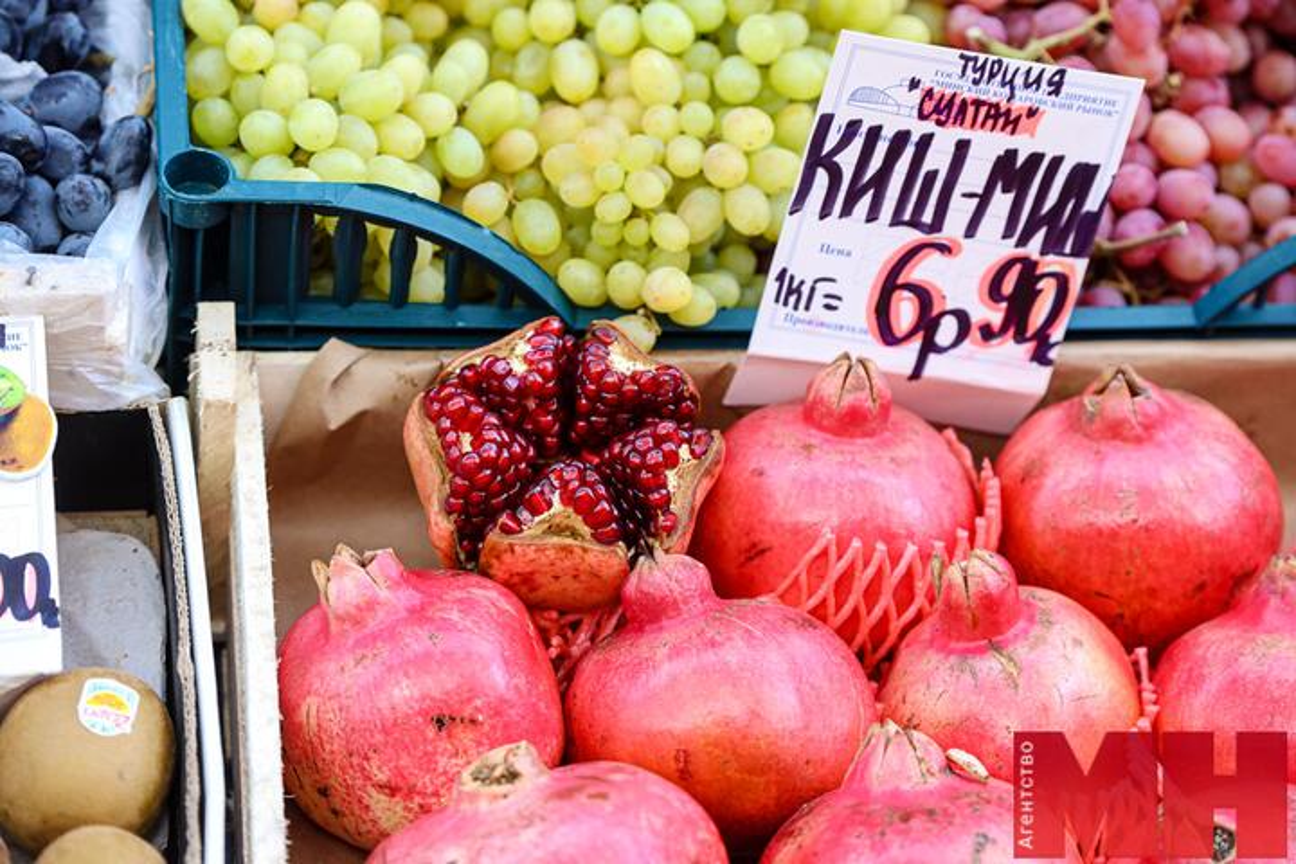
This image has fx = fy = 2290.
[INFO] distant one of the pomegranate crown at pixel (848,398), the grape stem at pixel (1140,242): the grape stem
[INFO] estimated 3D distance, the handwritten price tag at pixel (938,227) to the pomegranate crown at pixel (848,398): 8 centimeters
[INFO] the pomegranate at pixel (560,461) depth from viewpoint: 72 centimeters
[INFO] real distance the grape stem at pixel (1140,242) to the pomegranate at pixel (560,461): 27 centimeters
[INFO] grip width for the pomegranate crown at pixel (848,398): 3 centimeters
